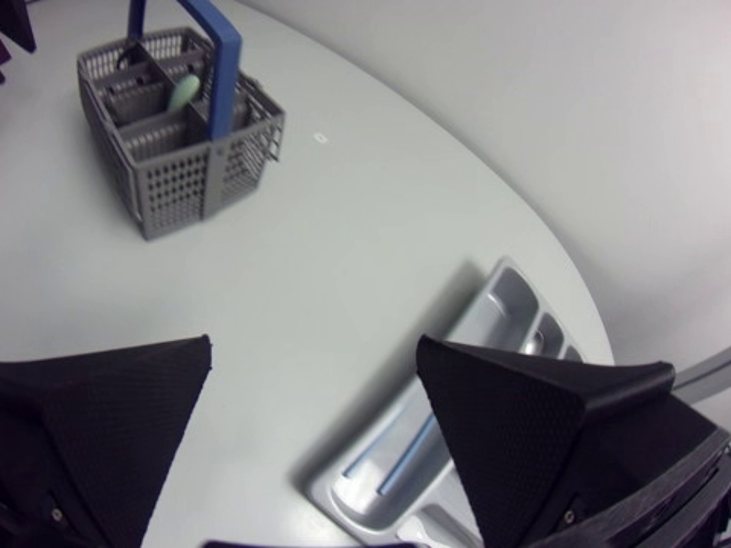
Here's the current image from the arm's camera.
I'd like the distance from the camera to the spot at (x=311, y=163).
About 17.1 in from the camera.

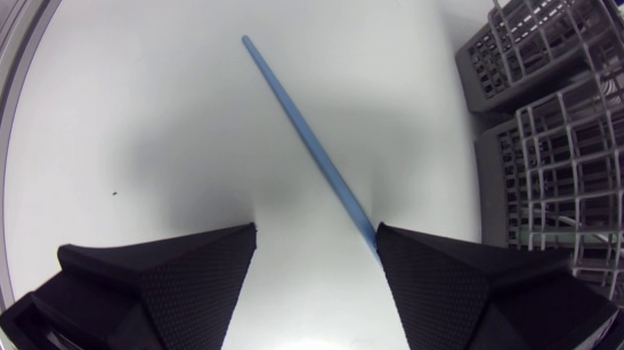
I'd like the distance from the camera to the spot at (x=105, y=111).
About 4.4 in from the camera.

